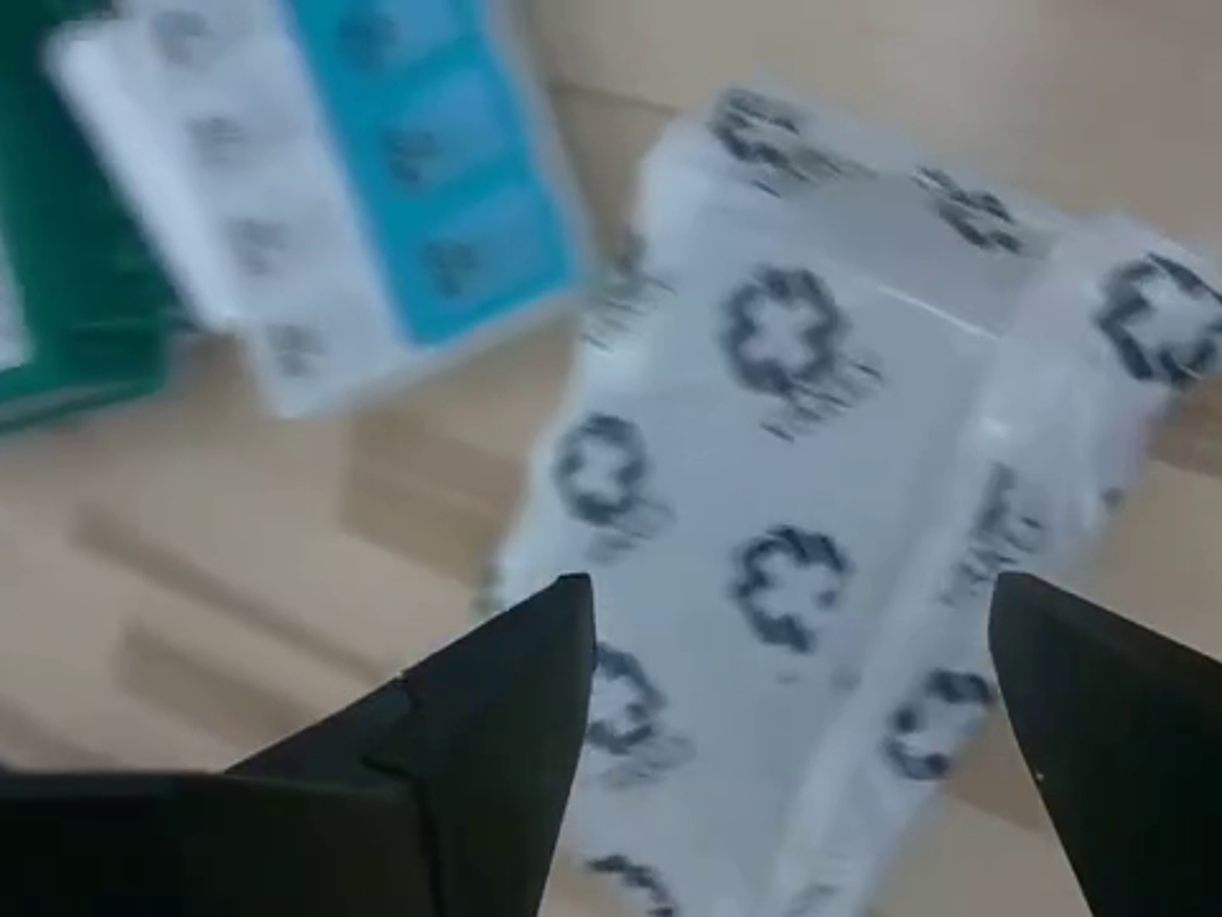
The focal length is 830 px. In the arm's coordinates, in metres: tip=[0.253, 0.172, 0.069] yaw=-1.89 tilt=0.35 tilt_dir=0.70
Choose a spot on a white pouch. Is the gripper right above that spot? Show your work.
White pouch: at (892, 360)
Where the gripper would land: (843, 527)
Gap right in the picture ≈ 0.007 m
Gap up in the picture ≈ 0.030 m
Picture right, in the arm's axes = (cos(yaw), sin(yaw)) = (cos(-1.89), sin(-1.89)) = (-0.314, -0.949)
Picture up, in the arm's axes = (-sin(yaw), cos(yaw)) = (0.949, -0.314)
Move = gap right × picture right + gap up × picture up = 0.007 × (-0.314, -0.949) + 0.030 × (0.949, -0.314) = (0.026, -0.016) m
Goal = tip + move = (0.253, 0.172) + (0.026, -0.016) = (0.279, 0.156) m
Distance to move = √(0.026² + (-0.016)²) = 0.031 m
Lined up (within 0.02 m)? 0.031 ≥ 0.02, so no
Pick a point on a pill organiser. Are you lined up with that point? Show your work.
Pill organiser: at (352, 118)
Where the gripper would land: (843, 527)
Gap right in the picture ≈ -0.114 m
Gap up in the picture ≈ 0.081 m
Picture right, in the arm's axes = (cos(yaw), sin(yaw)) = (cos(-1.89), sin(-1.89)) = (-0.314, -0.949)
Picture up, in the arm's axes = (-sin(yaw), cos(yaw)) = (0.949, -0.314)
Move = gap right × picture right + gap up × picture up = -0.114 × (-0.314, -0.949) + 0.081 × (0.949, -0.314) = (0.113, 0.083) m
Goal = tip + move = (0.253, 0.172) + (0.113, 0.083) = (0.366, 0.255) m
Distance to move = √(0.113² + 0.083²) = 0.140 m
Lined up (within 0.02 m)? 0.140 ≥ 0.02, so no
